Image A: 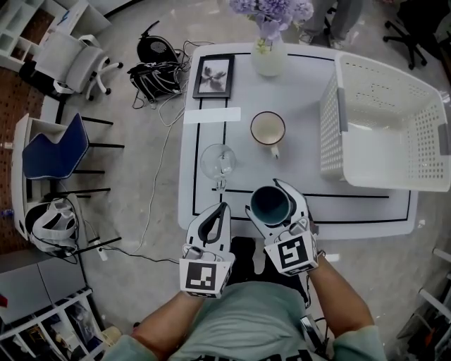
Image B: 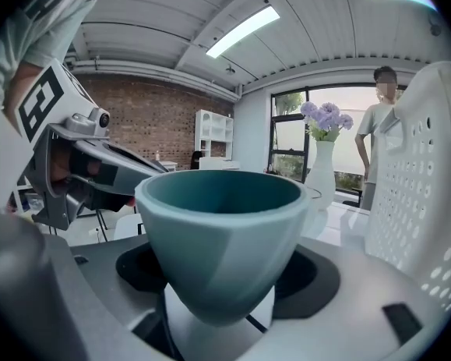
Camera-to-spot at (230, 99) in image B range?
295 cm.
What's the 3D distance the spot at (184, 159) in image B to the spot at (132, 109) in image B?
154 cm.
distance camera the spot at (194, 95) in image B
244 cm.
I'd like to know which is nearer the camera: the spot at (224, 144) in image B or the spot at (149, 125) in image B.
The spot at (149, 125) in image B.
